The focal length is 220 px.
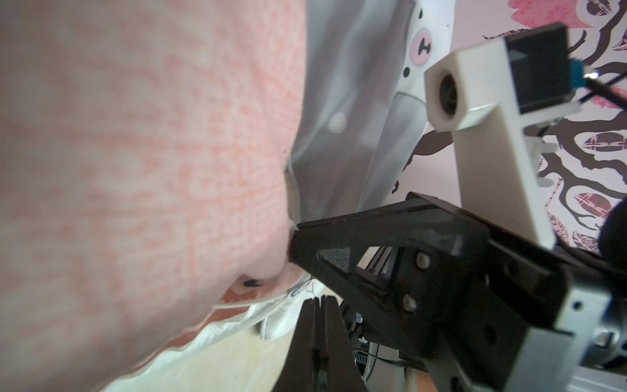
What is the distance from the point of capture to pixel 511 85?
0.297ft

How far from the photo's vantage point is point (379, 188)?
19.3 cm

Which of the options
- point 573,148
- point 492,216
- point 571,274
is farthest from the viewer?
point 573,148

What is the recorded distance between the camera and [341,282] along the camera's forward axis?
0.375 feet

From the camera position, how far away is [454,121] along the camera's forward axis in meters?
0.104

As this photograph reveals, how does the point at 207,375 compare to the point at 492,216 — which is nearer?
the point at 492,216

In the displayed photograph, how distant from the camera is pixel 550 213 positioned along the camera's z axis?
468 mm

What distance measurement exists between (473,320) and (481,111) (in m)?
0.084

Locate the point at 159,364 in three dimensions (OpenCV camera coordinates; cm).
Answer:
(-9.0, 9.4, 12.7)

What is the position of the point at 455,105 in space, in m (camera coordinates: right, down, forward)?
(0.068, -0.039, 0.106)

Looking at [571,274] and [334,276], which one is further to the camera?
[334,276]

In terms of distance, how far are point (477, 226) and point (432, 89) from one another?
6.8 cm

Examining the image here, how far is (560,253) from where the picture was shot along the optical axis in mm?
81

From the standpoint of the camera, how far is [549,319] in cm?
7.4

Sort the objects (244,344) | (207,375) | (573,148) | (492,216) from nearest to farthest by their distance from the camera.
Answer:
(492,216) < (207,375) < (244,344) < (573,148)

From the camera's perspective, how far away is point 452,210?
116 millimetres

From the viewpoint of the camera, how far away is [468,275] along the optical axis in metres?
0.098

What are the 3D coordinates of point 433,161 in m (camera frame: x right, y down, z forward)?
(0.312, -0.074, 0.575)

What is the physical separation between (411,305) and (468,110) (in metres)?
0.088

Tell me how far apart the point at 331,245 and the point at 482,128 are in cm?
9.0

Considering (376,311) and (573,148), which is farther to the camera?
(573,148)

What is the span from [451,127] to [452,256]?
58mm
